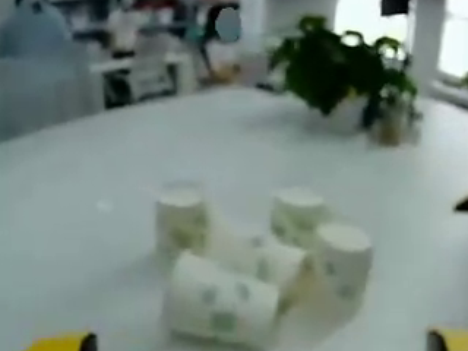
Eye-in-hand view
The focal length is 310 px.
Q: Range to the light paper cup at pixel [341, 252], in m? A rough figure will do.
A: Somewhere near 0.24 m.
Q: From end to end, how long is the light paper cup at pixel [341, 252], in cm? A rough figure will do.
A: It's 7 cm long.
